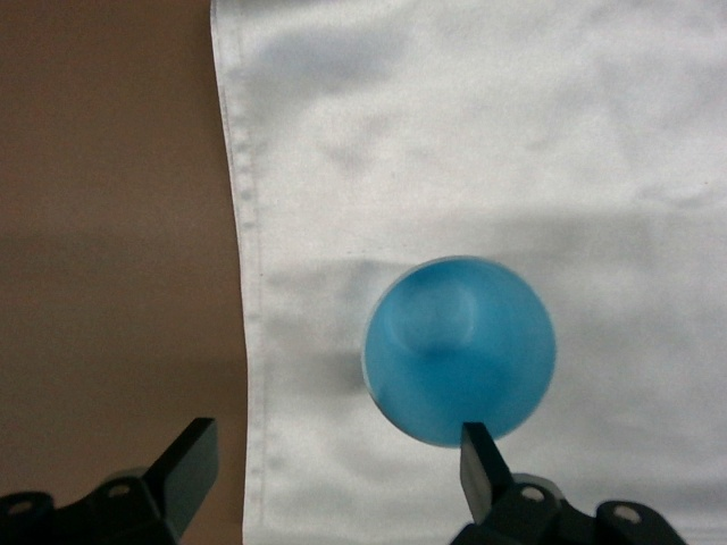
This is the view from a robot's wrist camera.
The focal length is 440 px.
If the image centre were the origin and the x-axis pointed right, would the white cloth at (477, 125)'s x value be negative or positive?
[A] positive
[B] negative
[A]
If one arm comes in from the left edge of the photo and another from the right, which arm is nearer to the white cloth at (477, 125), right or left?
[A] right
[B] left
[A]
